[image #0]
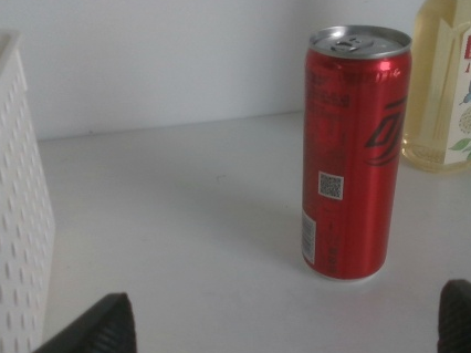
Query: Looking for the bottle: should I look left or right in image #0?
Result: right
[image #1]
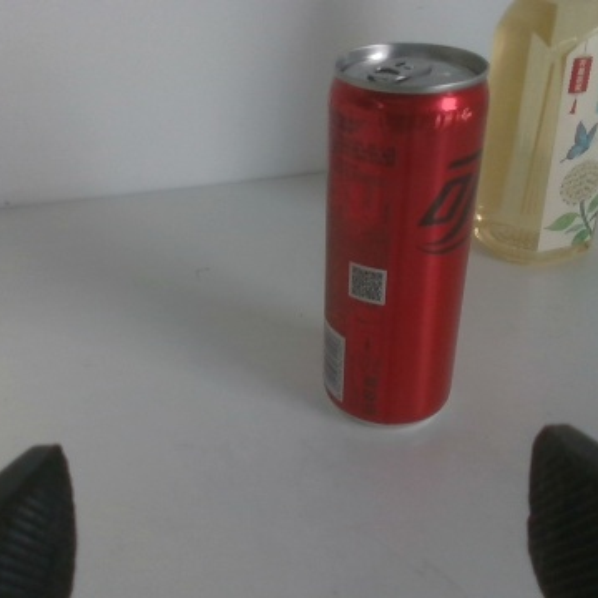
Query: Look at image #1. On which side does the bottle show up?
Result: right
